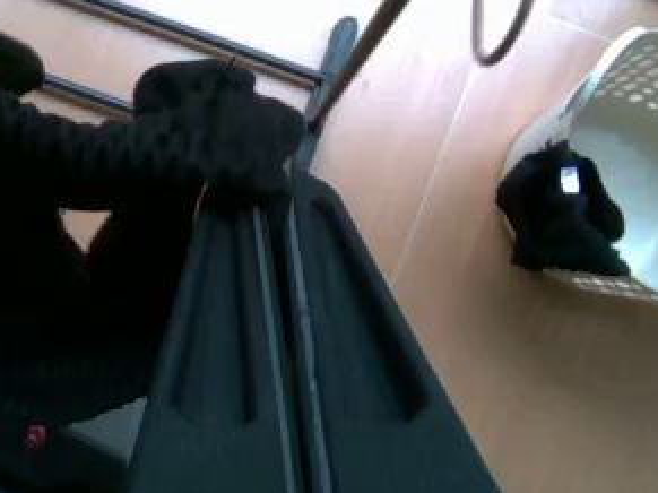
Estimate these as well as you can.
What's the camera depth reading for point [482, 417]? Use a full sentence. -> Relative to the camera, point [482, 417] sits at a depth of 1.31 m.
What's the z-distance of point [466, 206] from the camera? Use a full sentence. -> The distance from the camera to point [466, 206] is 1.31 m.
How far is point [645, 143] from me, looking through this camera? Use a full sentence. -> Measured from the camera, point [645, 143] is 1.32 m away.
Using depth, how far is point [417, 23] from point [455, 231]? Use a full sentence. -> distance from point [417, 23] to point [455, 231] is roughly 0.37 m
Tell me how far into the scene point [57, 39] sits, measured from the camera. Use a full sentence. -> The depth of point [57, 39] is 1.19 m.
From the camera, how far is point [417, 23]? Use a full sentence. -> The estimated depth of point [417, 23] from the camera is 1.31 m.
